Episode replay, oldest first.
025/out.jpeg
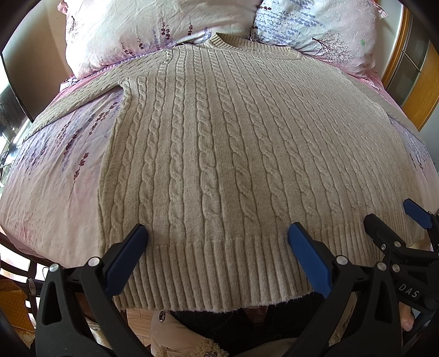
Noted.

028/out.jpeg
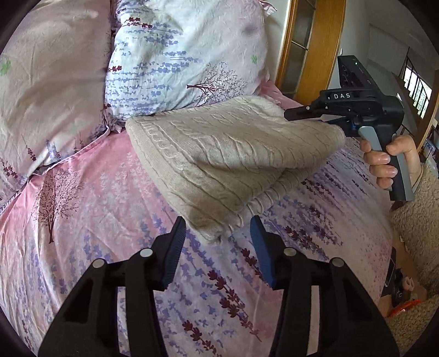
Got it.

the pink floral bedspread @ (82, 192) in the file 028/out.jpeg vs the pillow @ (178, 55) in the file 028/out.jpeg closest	The pink floral bedspread.
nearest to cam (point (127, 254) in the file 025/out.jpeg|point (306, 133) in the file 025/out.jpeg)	Point (127, 254) in the file 025/out.jpeg.
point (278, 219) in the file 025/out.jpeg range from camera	4.5 inches.
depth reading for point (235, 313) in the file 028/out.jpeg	4.2 inches.
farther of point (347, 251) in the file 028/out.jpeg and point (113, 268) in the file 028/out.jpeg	Point (347, 251) in the file 028/out.jpeg.
